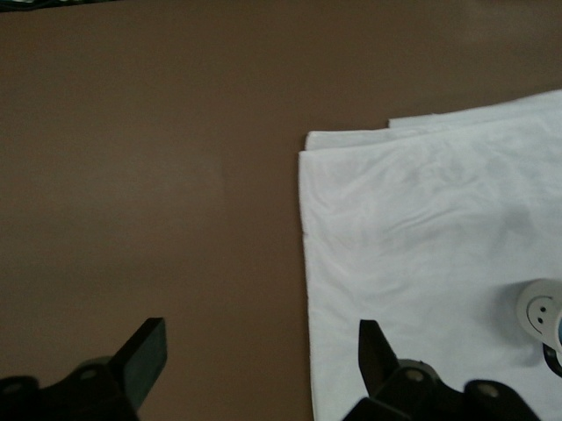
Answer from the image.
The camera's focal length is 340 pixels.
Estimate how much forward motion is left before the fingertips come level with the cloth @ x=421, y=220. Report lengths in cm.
32 cm
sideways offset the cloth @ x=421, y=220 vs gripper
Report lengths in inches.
Right 8 in
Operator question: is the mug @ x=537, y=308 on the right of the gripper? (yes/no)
Yes
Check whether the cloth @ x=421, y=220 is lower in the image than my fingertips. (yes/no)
No
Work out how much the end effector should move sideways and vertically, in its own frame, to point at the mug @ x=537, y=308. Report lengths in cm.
Right 34 cm, down 9 cm
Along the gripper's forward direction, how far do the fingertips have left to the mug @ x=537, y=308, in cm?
27 cm
